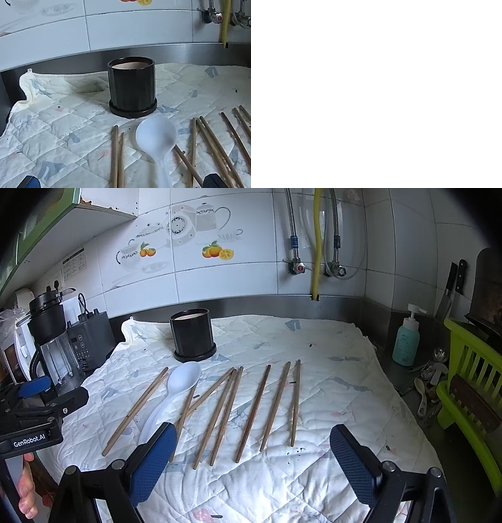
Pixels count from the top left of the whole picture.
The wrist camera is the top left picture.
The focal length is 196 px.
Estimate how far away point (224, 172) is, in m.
0.260
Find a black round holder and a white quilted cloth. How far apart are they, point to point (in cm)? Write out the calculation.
Black round holder: at (132, 86), depth ≈ 39.7 cm
White quilted cloth: at (69, 152), depth ≈ 34.5 cm
Difference across the image ≈ 17.4 cm
Depth difference = 39.7 − 34.5 = 5.2 cm
Total distance = √(difference across the image² + depth difference²) = √(17.4² + 5.2²) = 18.2 cm
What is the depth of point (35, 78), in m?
0.532
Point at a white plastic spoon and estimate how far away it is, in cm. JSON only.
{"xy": [160, 152], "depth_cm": 32.0}
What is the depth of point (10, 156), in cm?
34.3
